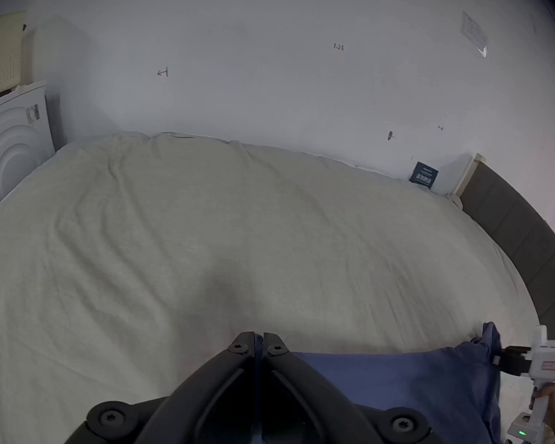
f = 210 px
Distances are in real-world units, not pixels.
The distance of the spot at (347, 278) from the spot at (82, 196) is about 581 mm.
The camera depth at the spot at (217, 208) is 404 mm.
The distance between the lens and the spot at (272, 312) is 259 mm.
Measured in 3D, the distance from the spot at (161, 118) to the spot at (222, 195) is 598 mm.
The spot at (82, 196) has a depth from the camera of 337 mm.
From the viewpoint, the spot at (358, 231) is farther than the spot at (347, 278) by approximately 118 mm.
